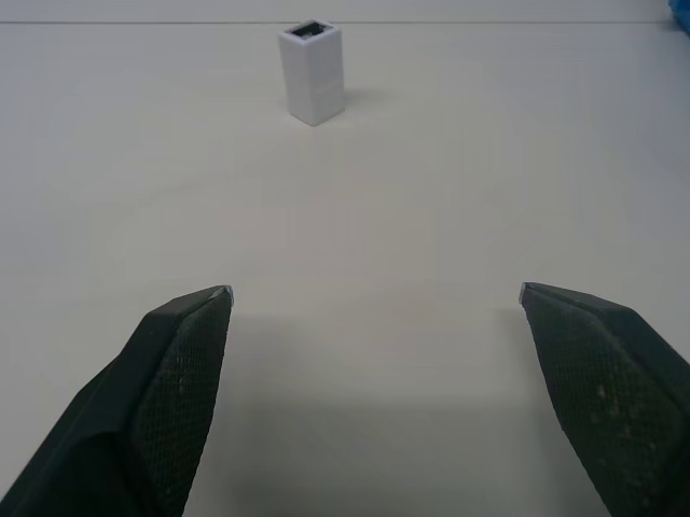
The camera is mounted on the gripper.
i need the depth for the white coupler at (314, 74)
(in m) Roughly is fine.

Around 0.16 m.

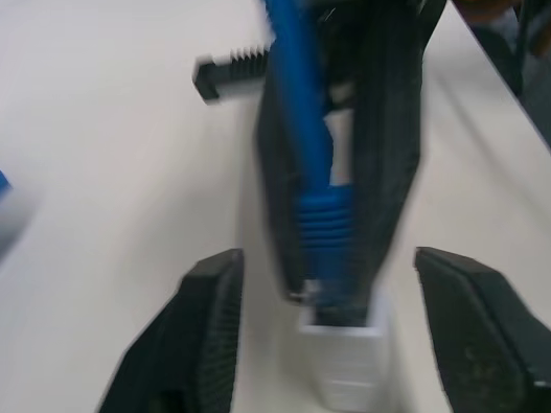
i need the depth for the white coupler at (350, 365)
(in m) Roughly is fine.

Around 0.10 m.

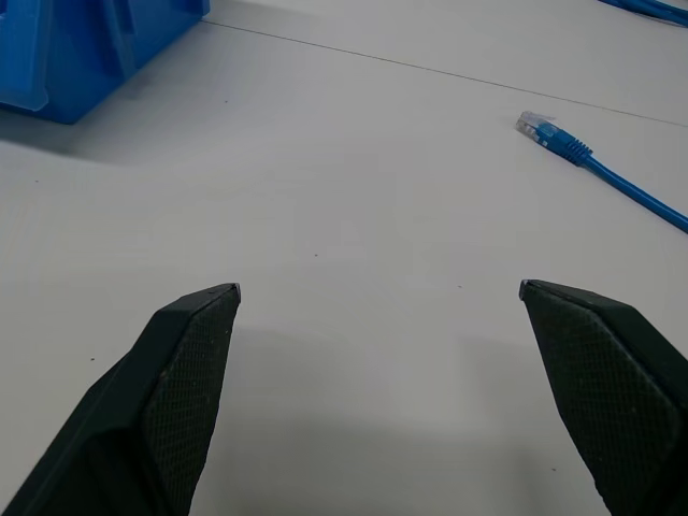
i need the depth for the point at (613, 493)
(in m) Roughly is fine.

Around 0.07 m.

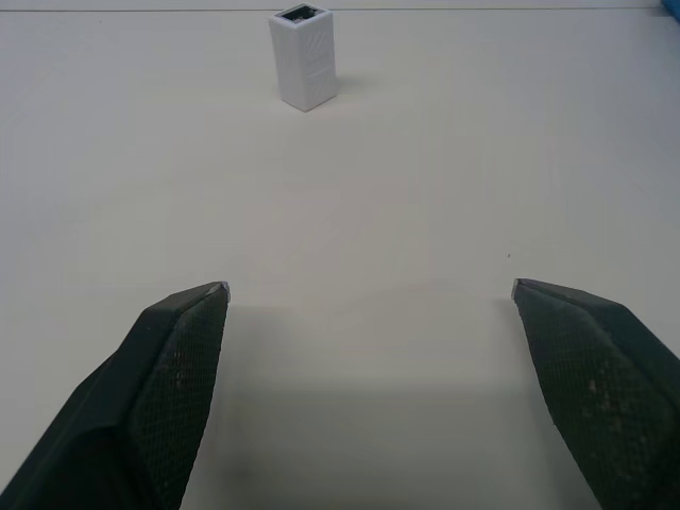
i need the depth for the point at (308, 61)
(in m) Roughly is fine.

Around 0.16 m.

